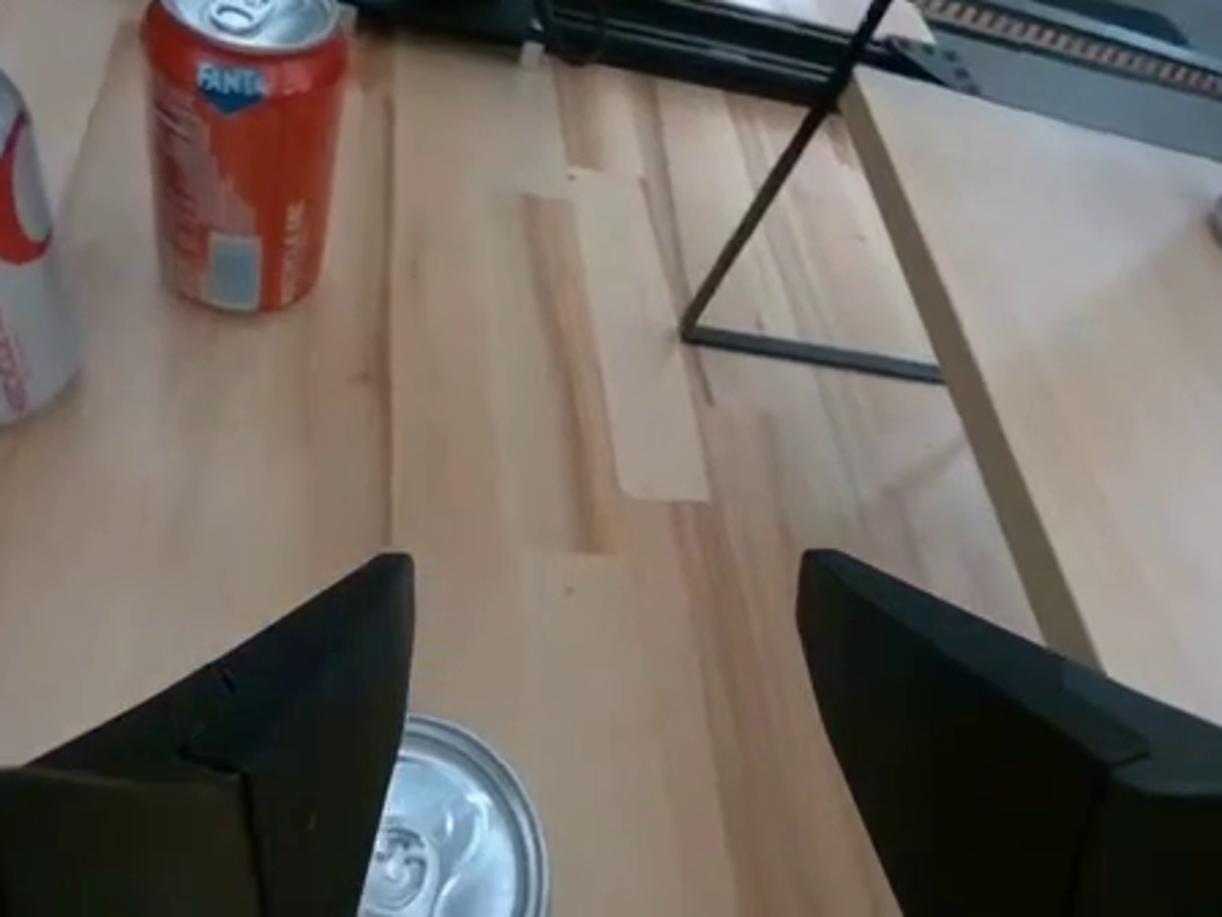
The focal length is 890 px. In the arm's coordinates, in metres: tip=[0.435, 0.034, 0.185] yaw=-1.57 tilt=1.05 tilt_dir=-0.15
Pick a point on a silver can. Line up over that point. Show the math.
Silver can: pixel (459, 861)
Spot straight below the gripper: (487, 769)
Gap right in the picture ≈ -0.004 m
Gap up in the picture ≈ -0.017 m
Picture right, in the arm's axes = (cos(yaw), sin(yaw)) = (cos(-1.57), sin(-1.57)) = (0.001, -1.000)
Picture up, in the arm's axes = (-sin(yaw), cos(yaw)) = (1.000, 0.001)
Move = gap right × picture right + gap up × picture up = -0.004 × (0.001, -1.000) + (-0.017) × (1.000, 0.001) = (-0.017, 0.004) m
Goal = tip + move = (0.435, 0.034) + (-0.017, 0.004) = (0.418, 0.038) m
Distance to move = √((-0.017)² + 0.004²) = 0.017 m
Already lined up (within 0.02 m)? 0.017 < 0.02, so yes
